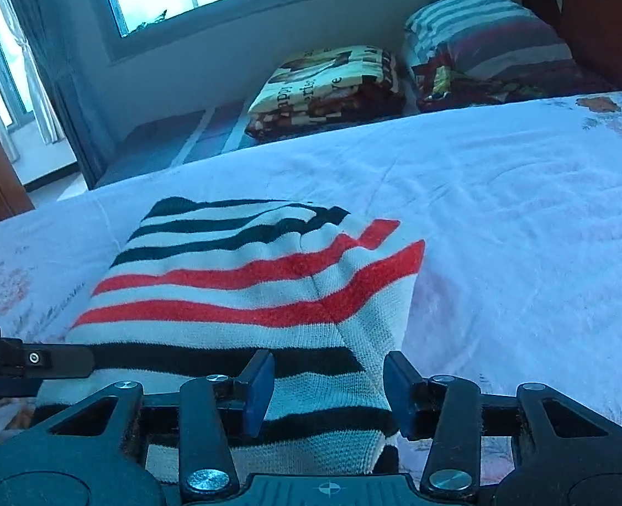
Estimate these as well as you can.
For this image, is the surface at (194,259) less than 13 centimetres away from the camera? Nope
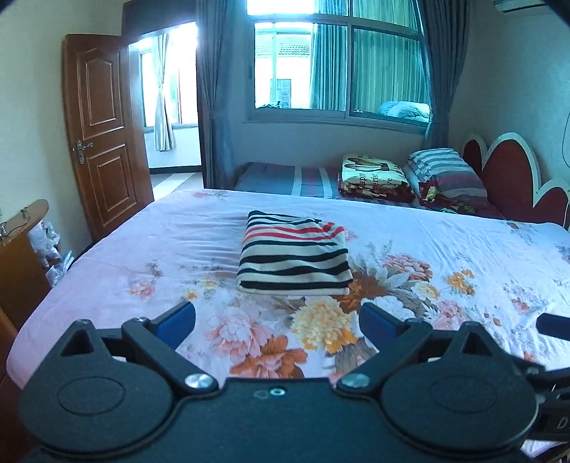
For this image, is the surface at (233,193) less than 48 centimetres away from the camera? Nope
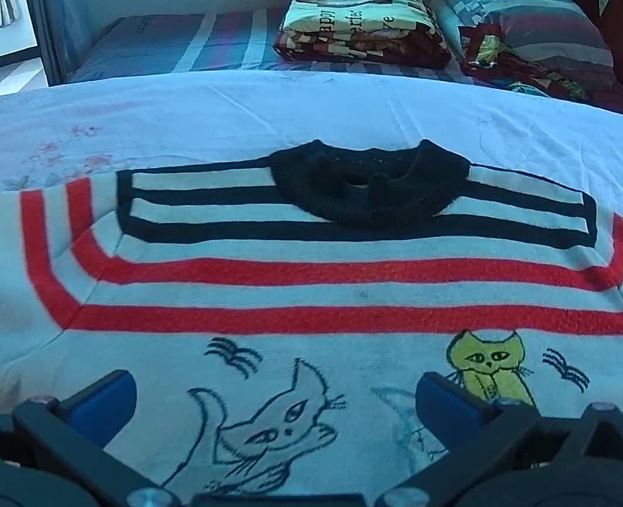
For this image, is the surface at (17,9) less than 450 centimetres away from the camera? Yep
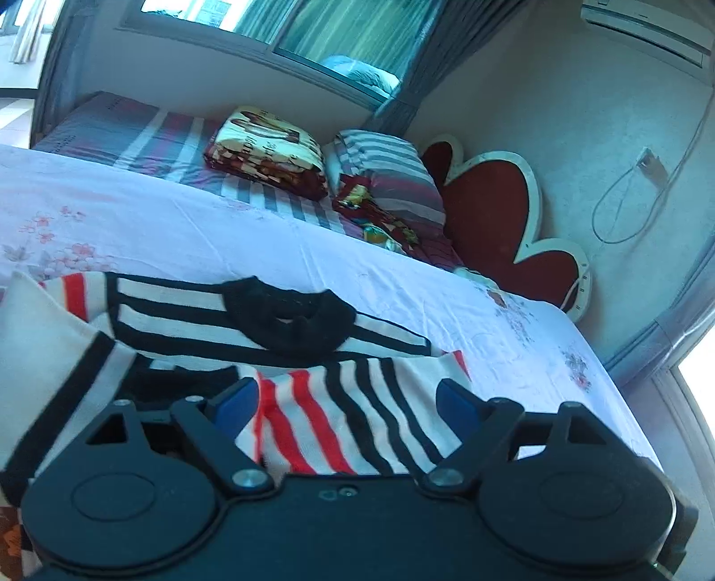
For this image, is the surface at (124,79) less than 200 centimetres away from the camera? Yep
